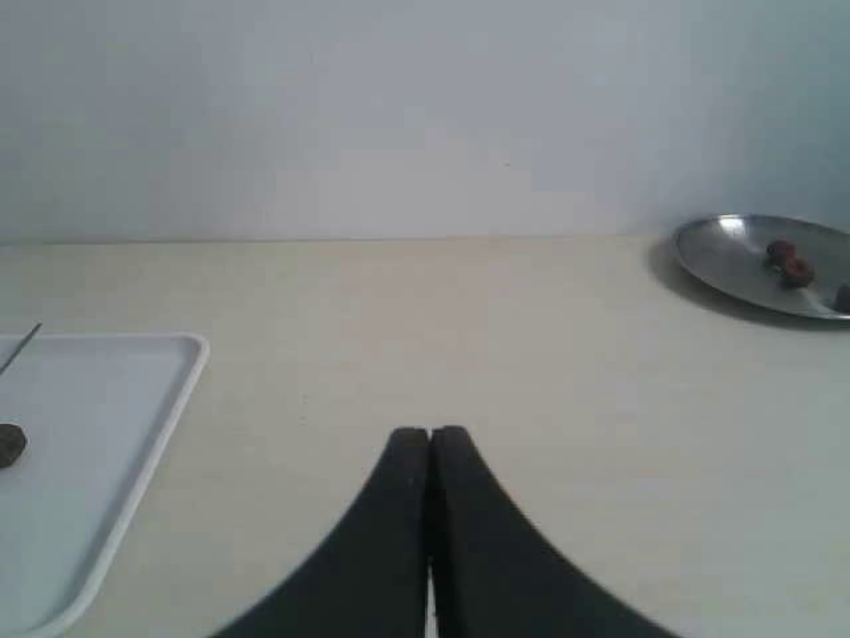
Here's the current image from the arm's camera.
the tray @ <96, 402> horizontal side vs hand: left
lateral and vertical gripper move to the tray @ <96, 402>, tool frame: left: 21.7 cm / down: 14.9 cm
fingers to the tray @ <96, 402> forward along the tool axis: 29.0 cm
